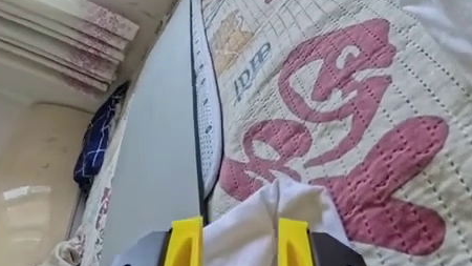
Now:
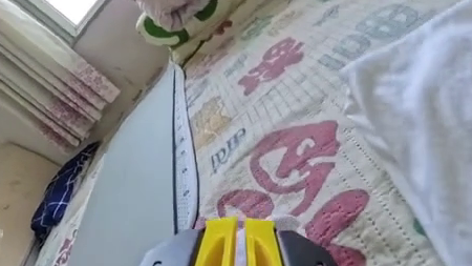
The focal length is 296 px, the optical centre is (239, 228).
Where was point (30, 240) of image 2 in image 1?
[76, 191]
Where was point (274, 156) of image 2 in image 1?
[307, 72]
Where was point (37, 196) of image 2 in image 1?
[75, 147]
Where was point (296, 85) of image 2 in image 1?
out of view
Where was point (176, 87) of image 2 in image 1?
[193, 11]
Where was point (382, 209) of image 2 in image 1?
[469, 149]
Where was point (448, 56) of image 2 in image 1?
out of view
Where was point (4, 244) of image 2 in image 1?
[54, 198]
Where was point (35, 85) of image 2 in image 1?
[50, 41]
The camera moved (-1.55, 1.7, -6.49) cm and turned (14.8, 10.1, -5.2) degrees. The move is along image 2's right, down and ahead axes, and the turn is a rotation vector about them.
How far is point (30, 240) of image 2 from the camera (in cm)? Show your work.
In image 1: (76, 191)
Lens distortion: too large to triangulate
Depth by eye ≈ 149.1 cm
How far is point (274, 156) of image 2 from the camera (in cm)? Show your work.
In image 1: (307, 72)
Lens distortion: too large to triangulate
Depth by eye ≈ 31.9 cm
